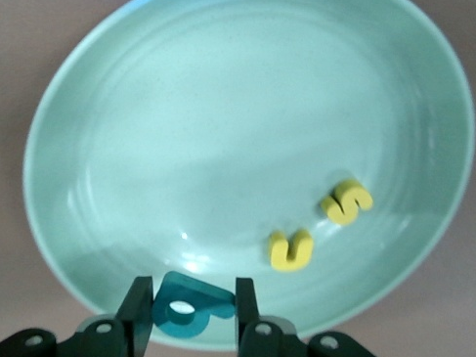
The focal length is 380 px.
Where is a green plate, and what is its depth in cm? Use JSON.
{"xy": [228, 112], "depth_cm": 17.2}
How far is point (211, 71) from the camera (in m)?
0.16
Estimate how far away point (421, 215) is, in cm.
19.9
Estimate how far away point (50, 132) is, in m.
0.15
